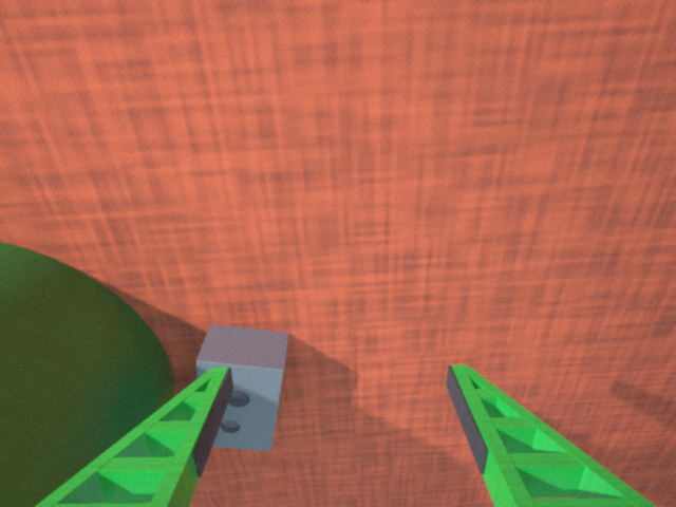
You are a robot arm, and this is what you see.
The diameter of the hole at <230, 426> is 0.010 metres.
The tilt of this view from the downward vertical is 29 deg.
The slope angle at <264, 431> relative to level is 0 deg.
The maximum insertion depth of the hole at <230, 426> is 0.003 metres.
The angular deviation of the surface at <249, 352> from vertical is 0 deg.
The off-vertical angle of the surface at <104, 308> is 8 deg.
